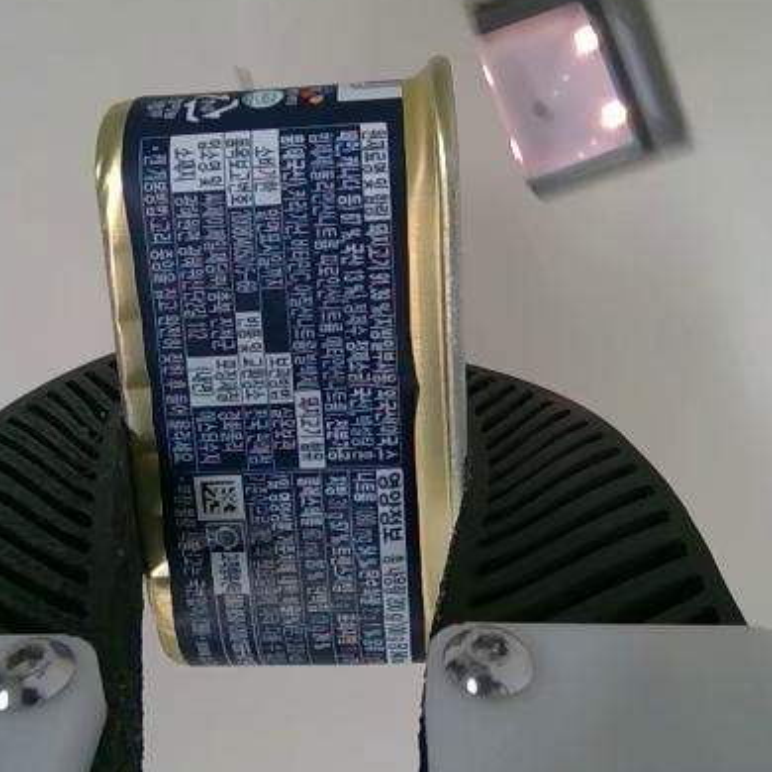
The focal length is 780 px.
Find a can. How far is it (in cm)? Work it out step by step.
Position in the image: (278, 222)
Edge pixels: (270, 90), (318, 662)
Span in the image = √((318 - 270)² + (662 - 90)²) = 574 px
Physical span ≈ 7.7 cm
Depth = focal length × physical span / span in the image = 780 × 7.7 / 574 = 10.5 cm
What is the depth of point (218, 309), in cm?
9.9
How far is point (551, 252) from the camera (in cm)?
23.4
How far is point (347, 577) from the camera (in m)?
0.106
